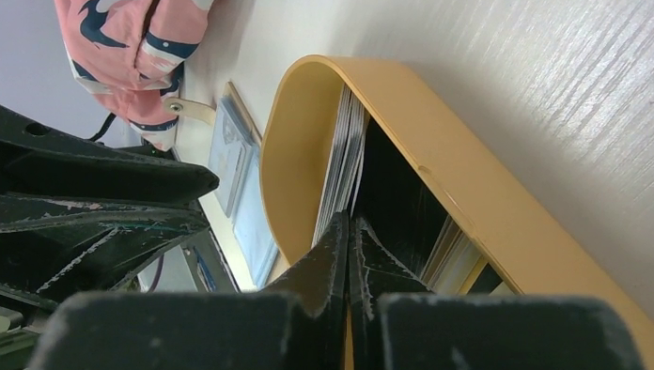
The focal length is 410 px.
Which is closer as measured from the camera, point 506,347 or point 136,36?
point 506,347

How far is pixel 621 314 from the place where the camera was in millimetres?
106

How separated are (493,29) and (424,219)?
0.074m

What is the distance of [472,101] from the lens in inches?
5.79

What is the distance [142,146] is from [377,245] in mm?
546

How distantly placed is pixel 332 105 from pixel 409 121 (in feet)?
0.222

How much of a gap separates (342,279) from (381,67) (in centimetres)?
9.4

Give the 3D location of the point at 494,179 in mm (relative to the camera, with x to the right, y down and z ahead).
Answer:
(54, -2, 126)

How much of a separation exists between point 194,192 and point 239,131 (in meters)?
0.117

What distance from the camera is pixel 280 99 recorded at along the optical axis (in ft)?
0.596

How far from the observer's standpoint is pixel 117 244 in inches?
7.32

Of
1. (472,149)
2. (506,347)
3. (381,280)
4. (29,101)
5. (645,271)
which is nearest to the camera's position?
(506,347)

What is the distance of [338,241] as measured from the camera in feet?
0.363

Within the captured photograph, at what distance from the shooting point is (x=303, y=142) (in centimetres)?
20.5

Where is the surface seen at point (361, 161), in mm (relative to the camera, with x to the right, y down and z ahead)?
(14, -10, 161)

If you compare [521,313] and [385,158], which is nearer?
[521,313]

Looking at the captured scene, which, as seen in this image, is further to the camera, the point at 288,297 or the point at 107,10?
the point at 107,10

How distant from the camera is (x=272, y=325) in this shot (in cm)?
3.3

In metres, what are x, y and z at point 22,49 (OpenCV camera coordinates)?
(-0.475, -0.213, 0.657)

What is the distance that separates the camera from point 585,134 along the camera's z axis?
4.55 inches

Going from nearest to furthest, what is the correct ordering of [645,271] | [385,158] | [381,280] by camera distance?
[381,280] → [645,271] → [385,158]

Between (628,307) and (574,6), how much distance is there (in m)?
0.088

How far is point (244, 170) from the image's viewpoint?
1.049 feet
